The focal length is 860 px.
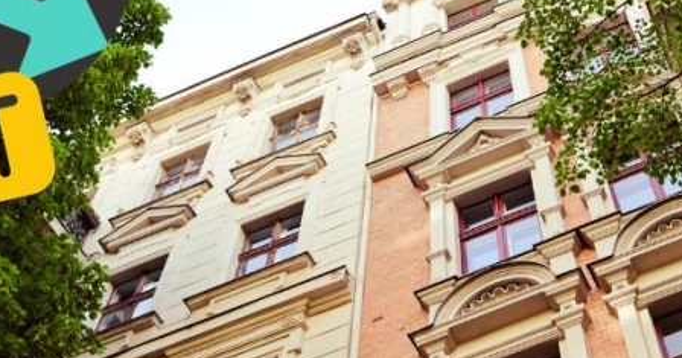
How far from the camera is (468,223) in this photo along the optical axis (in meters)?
12.4

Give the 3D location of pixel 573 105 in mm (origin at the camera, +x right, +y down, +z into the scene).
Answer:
(2175, -688, 7828)

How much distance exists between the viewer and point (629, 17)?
13.8m

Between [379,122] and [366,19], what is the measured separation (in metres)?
4.32

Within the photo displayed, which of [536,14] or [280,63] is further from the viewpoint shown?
[280,63]

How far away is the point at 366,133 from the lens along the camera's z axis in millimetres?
15832

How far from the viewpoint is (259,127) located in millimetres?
18489

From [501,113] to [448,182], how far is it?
1464mm

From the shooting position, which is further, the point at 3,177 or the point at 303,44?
the point at 303,44

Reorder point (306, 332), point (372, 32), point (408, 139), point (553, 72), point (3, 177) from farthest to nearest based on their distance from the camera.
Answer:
point (372, 32)
point (408, 139)
point (306, 332)
point (3, 177)
point (553, 72)

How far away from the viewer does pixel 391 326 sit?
1103 cm

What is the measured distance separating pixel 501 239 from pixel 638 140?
174 inches

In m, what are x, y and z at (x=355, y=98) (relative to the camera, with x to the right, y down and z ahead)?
(0.33, -1.61, 17.31)

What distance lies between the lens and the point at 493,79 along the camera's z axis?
1538 centimetres

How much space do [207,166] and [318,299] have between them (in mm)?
6584

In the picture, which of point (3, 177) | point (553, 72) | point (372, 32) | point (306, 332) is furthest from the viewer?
point (372, 32)

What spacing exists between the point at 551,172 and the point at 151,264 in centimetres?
769

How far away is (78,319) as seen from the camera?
35.2 ft

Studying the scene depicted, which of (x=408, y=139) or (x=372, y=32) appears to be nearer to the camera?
(x=408, y=139)

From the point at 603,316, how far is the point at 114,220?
10.7 meters

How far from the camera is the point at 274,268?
13.5 metres

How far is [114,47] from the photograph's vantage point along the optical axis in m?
12.3

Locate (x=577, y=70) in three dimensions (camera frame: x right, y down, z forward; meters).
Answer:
(2.30, -1.06, 8.12)
